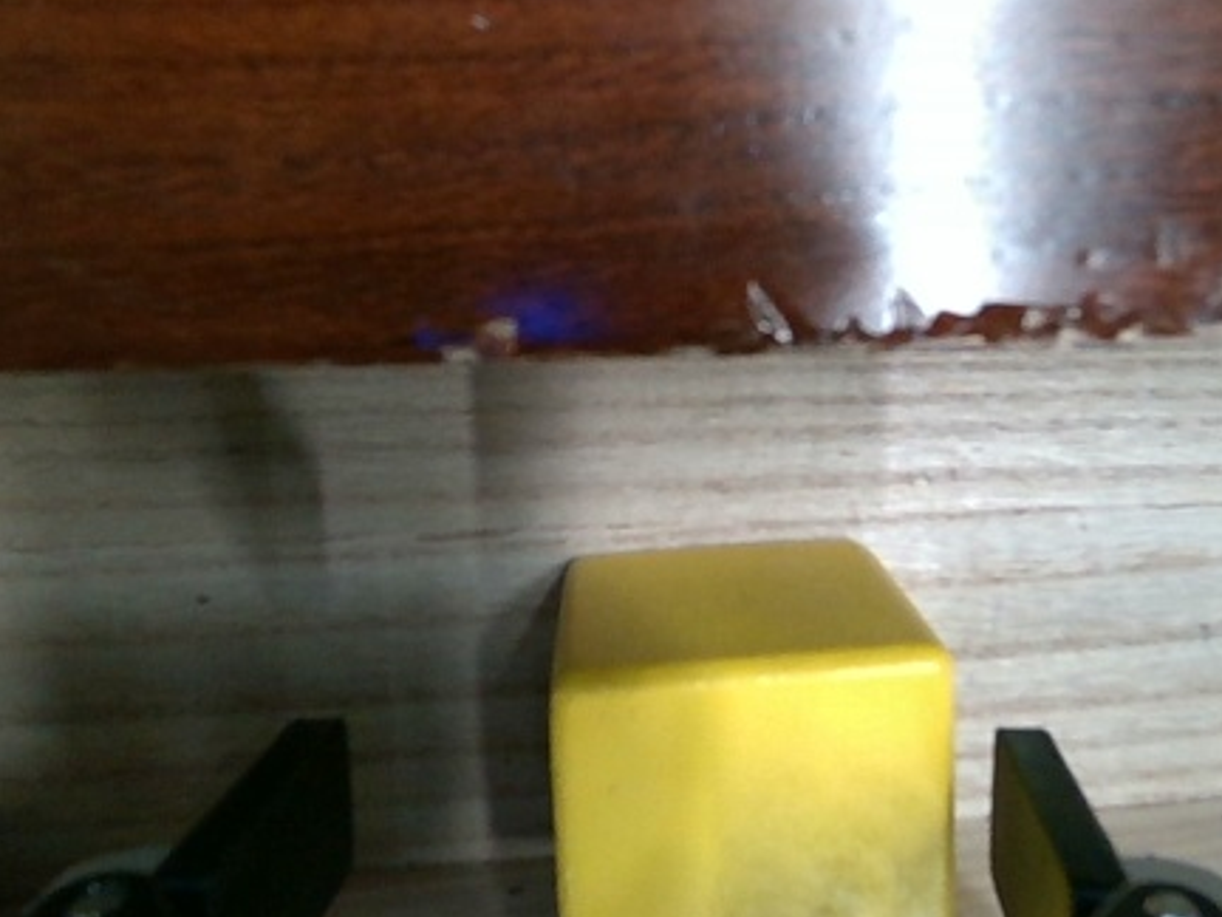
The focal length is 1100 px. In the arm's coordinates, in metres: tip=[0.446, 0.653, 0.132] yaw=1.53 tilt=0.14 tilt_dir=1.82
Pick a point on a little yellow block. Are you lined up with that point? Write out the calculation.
Little yellow block: at (751, 691)
Where the gripper would land: (681, 754)
Error right in the image ≈ 0.006 m
Error up in the image ≈ 0.021 m
Image right, in the arm's axes = (cos(yaw), sin(yaw)) = (cos(1.53), sin(1.53)) = (0.041, 0.999)
Image up, in the arm's axes = (-sin(yaw), cos(yaw)) = (-0.999, 0.041)
Move = error right × image right + error up × image up = 0.006 × (0.041, 0.999) + 0.021 × (-0.999, 0.041) = (-0.021, 0.007) m
Target = tip + move = (0.446, 0.653) + (-0.021, 0.007) = (0.425, 0.660) m
Length of the move = √((-0.021)² + 0.007²) = 0.022 m
Lined up (within 0.02 m)? 0.022 ≥ 0.02, so no
